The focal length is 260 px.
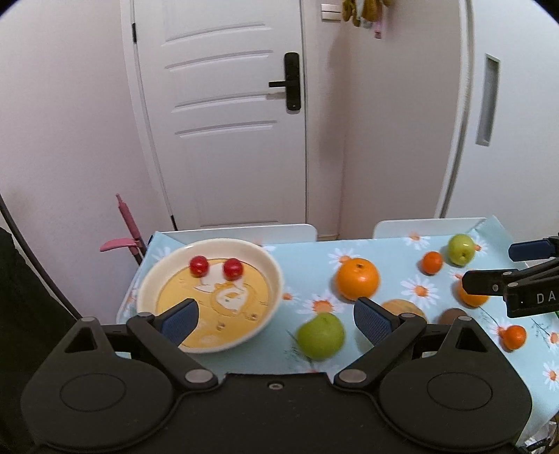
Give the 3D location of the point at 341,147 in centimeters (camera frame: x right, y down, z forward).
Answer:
(32.3, -46.8, 120.6)

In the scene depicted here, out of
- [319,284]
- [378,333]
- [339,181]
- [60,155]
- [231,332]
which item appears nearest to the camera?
[378,333]

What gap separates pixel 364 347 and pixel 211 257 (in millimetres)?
267

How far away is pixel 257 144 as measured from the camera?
119.4 cm

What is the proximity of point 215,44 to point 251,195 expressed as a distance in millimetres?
803

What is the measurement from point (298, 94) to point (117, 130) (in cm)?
82.2

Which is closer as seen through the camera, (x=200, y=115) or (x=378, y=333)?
(x=378, y=333)

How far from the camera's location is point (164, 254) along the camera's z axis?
40.0cm

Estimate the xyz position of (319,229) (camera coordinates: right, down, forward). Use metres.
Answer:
(0.254, -0.073, 1.521)

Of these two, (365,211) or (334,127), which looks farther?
(334,127)

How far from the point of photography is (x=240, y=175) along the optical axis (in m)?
1.293

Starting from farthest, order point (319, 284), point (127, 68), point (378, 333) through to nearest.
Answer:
1. point (127, 68)
2. point (319, 284)
3. point (378, 333)

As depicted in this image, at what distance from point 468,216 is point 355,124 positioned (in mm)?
664

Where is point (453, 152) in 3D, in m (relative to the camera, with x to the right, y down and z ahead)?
(0.353, -0.180, 0.411)

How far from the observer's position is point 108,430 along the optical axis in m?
0.035

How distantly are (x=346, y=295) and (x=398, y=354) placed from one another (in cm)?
27.4

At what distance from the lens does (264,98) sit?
105.7 centimetres

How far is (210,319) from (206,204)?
1.152 m

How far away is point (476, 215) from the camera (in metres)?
0.504

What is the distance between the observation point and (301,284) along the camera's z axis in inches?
14.76

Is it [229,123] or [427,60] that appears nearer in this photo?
[427,60]

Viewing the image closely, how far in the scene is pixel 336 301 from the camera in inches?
13.61

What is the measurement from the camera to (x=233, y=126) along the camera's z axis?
1.136m
